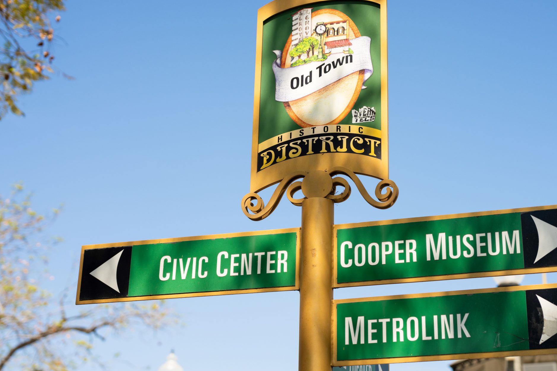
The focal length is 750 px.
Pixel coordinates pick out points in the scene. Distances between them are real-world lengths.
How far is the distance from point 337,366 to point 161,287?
1.26m

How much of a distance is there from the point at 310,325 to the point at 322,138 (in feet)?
3.84

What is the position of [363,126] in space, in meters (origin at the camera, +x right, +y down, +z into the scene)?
(0.53, -0.37, 4.66)

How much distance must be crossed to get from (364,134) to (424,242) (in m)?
0.76

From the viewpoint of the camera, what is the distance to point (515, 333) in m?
4.02

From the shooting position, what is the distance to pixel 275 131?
4.89m

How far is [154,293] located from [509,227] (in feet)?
7.29

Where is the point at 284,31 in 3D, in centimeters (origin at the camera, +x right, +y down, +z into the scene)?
(4, -105, 516)

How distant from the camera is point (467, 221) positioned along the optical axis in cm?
439

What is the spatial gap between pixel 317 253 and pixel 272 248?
0.32 m

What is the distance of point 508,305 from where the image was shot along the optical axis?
13.5 feet

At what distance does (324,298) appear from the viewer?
4337 millimetres

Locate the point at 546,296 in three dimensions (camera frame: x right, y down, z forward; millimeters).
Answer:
(1457, 603, 4046)

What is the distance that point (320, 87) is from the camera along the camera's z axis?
190 inches

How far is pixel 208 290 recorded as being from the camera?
15.4ft

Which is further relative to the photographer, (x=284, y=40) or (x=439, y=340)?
(x=284, y=40)

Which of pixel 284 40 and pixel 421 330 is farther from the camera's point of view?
pixel 284 40

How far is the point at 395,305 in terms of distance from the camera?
4332 mm

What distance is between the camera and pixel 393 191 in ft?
14.8

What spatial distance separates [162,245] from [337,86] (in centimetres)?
152
